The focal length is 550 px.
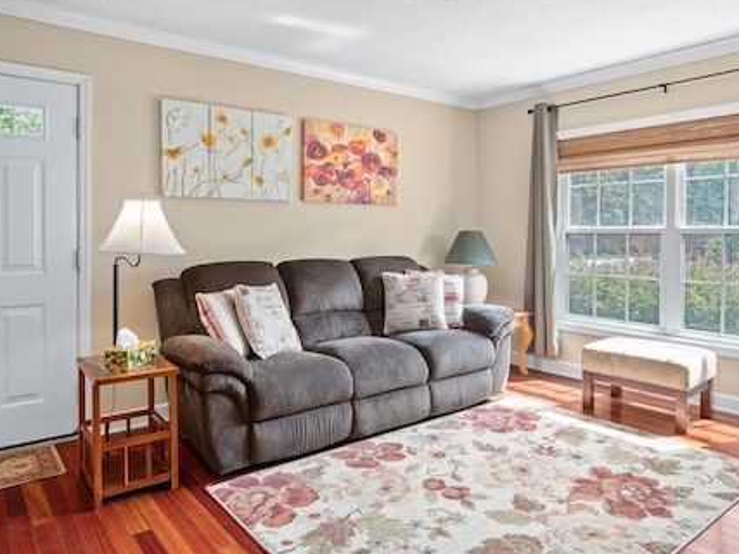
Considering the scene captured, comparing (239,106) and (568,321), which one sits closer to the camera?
(239,106)

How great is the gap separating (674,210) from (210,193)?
10.7 feet

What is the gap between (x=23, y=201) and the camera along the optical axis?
297 cm

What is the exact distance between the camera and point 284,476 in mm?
2720

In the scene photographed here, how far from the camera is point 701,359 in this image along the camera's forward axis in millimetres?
3453

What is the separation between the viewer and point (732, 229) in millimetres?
3746

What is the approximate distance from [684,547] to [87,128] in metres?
3.53

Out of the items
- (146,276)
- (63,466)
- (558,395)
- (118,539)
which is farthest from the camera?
(558,395)

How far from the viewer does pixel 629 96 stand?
4152 millimetres

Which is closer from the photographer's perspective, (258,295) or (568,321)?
(258,295)

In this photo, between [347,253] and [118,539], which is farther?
[347,253]

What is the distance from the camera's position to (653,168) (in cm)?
413

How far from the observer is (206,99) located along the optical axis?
11.8ft

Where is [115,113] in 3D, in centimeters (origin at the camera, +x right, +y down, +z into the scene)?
(-153, -99, 326)

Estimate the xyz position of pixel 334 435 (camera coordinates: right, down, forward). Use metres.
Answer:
(-0.19, 0.85, 3.04)

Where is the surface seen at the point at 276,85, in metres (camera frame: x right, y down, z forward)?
(-0.67, -1.38, 3.91)

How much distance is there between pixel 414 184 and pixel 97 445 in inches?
128

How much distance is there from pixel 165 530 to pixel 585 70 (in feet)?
13.6

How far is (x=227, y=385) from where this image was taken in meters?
2.65

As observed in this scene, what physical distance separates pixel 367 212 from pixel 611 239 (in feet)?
6.43

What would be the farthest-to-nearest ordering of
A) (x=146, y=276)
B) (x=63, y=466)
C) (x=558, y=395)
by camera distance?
(x=558, y=395), (x=146, y=276), (x=63, y=466)

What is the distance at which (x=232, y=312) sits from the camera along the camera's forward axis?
317 cm

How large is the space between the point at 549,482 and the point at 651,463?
2.07 feet
